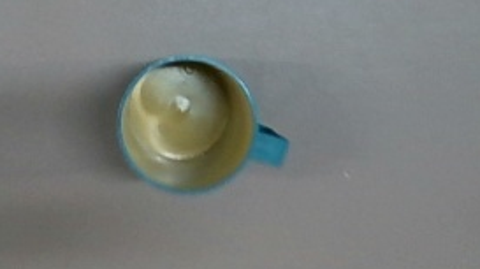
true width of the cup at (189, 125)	9.4 cm
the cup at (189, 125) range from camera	49.1 cm
